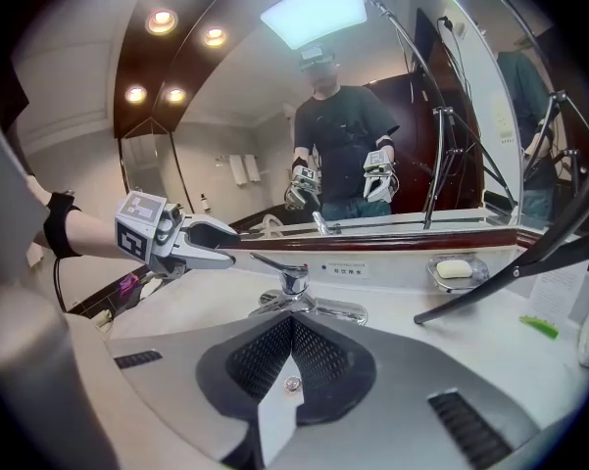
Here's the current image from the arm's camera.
the spot at pixel 303,240 observed depth (cm): 36
the spot at pixel 304,298 vs the spot at pixel 166,240 nearer: spot at pixel 166,240
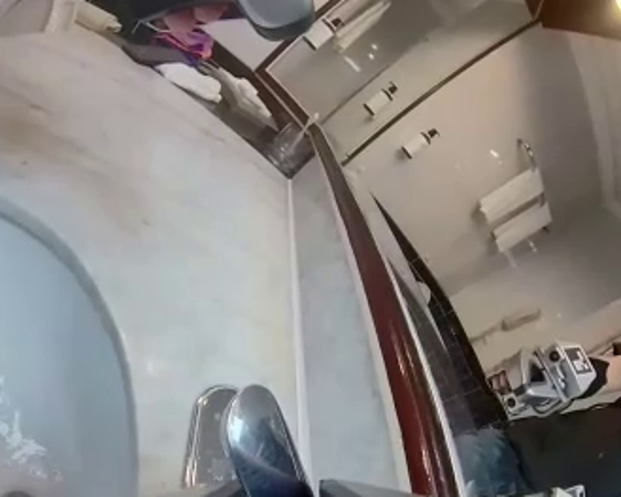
the spot at pixel 153,428 observed depth (cm): 15
the spot at pixel 248,361 vs the spot at pixel 238,121 nearer: spot at pixel 248,361
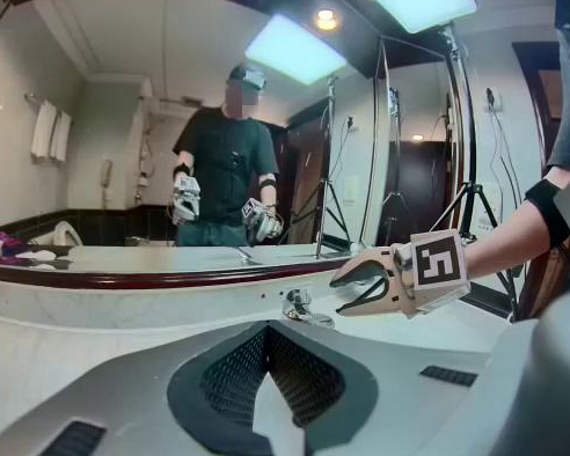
the spot at pixel 129,197 observed depth (cm): 128
the spot at pixel 360,133 vs the spot at pixel 326,124 nearer: spot at pixel 326,124
